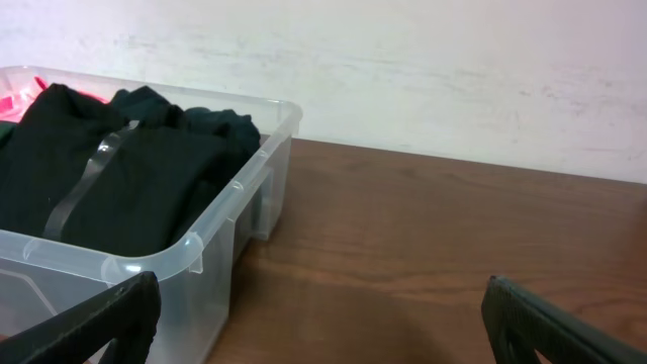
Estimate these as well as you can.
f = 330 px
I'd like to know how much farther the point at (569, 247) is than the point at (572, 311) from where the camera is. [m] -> 0.088
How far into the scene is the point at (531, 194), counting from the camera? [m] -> 0.514
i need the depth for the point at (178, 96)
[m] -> 0.382
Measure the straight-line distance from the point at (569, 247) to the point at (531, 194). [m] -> 0.128
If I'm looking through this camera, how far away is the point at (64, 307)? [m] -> 0.189
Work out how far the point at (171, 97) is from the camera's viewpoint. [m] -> 0.383
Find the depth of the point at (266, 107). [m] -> 0.373
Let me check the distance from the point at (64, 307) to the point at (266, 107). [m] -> 0.257
